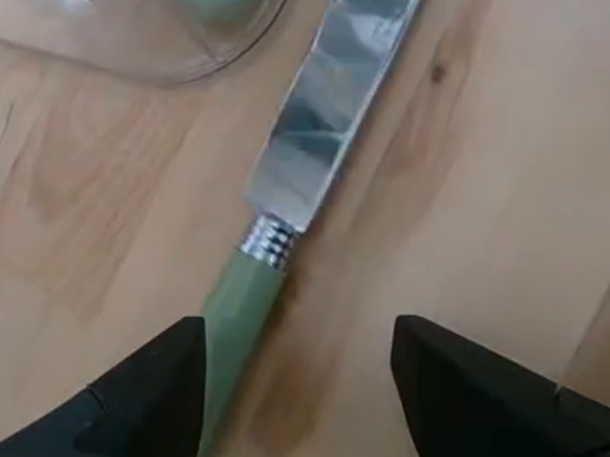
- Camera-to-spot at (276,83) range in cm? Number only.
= 11.7
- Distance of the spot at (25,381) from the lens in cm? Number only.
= 11.8
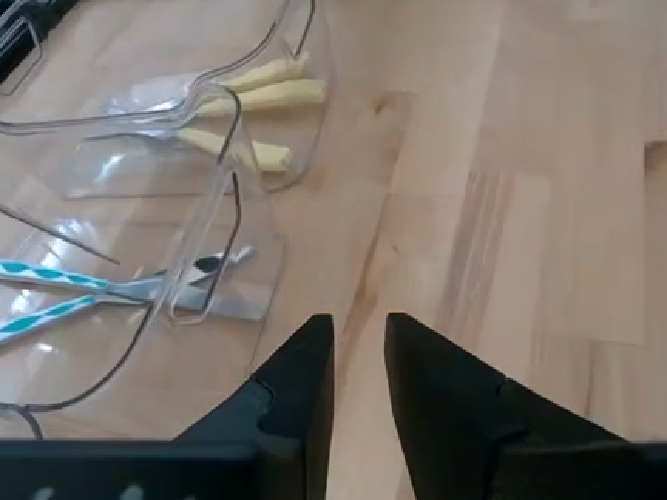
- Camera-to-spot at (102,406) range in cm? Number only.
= 27.2
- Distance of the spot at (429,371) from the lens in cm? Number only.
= 7.7
